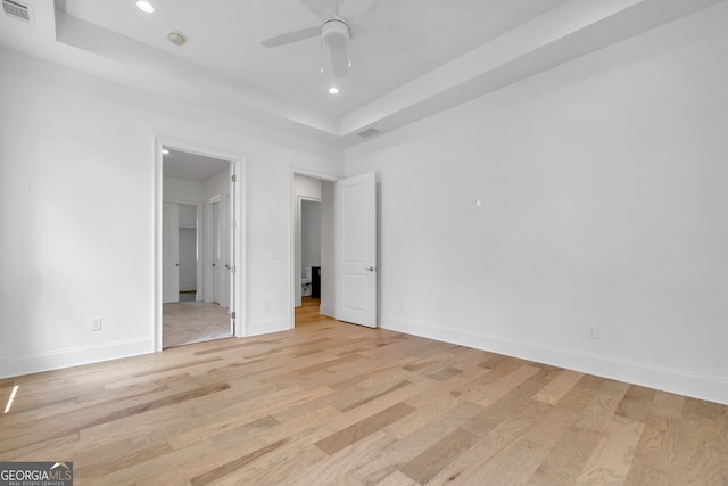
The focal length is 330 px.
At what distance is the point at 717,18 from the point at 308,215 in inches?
315

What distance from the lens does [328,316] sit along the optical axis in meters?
5.73

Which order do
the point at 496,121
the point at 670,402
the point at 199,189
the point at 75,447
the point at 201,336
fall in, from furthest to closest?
the point at 199,189 → the point at 201,336 → the point at 496,121 → the point at 670,402 → the point at 75,447

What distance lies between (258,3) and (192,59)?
1211 millimetres

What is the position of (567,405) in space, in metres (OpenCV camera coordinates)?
(1.46, 1.17, 2.34)

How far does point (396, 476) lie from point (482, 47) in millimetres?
3684

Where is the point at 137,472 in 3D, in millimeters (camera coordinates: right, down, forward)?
(-1107, 1121, 1591)

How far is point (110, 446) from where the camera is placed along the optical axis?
1814mm

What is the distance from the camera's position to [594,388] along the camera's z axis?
263 centimetres

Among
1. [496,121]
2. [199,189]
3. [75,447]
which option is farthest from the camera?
[199,189]

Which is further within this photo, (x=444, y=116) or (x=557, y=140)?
(x=444, y=116)

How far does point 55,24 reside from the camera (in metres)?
2.64

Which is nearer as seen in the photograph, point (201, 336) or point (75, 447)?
point (75, 447)

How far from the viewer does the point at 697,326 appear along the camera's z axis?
8.18ft

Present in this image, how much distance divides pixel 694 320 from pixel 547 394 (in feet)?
4.12

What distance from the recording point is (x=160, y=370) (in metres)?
3.05

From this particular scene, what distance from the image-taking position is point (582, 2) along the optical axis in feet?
8.66

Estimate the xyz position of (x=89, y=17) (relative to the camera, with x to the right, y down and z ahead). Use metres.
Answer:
(-2.40, -1.97, 2.85)

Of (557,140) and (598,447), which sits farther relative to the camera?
(557,140)

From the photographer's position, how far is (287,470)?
5.32ft

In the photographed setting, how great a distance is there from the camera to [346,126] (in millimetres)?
4906

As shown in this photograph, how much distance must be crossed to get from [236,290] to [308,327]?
121cm

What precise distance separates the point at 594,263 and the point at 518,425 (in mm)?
1733
